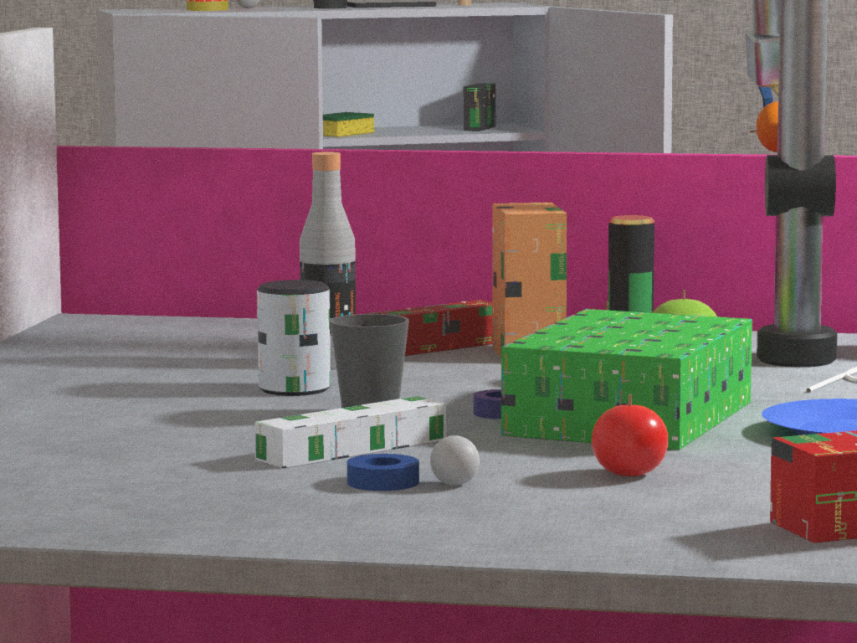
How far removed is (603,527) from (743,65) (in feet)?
11.763

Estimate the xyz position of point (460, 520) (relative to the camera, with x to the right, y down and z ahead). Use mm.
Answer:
(26, 162, 2055)

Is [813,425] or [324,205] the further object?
[324,205]

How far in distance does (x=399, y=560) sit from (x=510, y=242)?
2.769 ft

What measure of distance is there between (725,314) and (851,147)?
2.488 meters

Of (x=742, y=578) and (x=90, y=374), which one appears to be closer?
(x=742, y=578)

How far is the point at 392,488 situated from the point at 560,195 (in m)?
0.925

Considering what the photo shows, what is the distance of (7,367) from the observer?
2745 mm

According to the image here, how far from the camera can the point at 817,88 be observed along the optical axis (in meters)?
2.682

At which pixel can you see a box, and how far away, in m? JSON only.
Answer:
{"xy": [620, 362], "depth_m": 2.320}

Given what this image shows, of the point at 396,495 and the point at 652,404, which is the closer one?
the point at 396,495

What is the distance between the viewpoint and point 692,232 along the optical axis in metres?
2.994

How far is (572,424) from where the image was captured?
92.43 inches

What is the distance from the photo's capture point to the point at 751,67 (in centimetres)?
307.5

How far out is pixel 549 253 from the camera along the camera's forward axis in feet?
8.960

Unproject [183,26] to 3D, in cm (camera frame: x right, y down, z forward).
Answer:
(-38.0, -45.8, 391.5)

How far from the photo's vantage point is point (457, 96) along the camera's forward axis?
432.8 cm

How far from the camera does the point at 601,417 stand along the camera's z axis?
7.231ft
